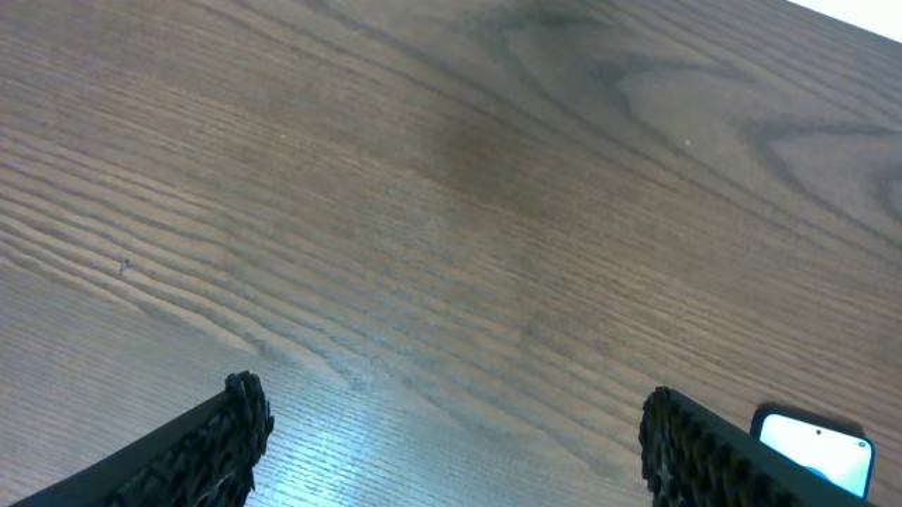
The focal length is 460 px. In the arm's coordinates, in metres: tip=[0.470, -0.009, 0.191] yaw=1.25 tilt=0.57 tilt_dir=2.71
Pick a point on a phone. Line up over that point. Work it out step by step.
Phone: at (825, 444)
Going straight down, the gripper lands at: (430, 342)
Offset right in the image ≈ 0.250 m
Offset up in the image ≈ -0.061 m
Image right, in the arm's axes = (cos(yaw), sin(yaw)) = (cos(1.25), sin(1.25)) = (0.315, 0.949)
Image up, in the arm's axes = (-sin(yaw), cos(yaw)) = (-0.949, 0.315)
Move = offset right · image right + offset up · image up = 0.250 · (0.315, 0.949) + (-0.061) · (-0.949, 0.315) = (0.137, 0.218) m
Target = tip + move = (0.470, -0.009) + (0.137, 0.218) = (0.607, 0.209) m
Distance to move = √(0.137² + 0.218²) = 0.257 m
Lined up before the move (within 0.02 m)? 0.257 ≥ 0.02, so no
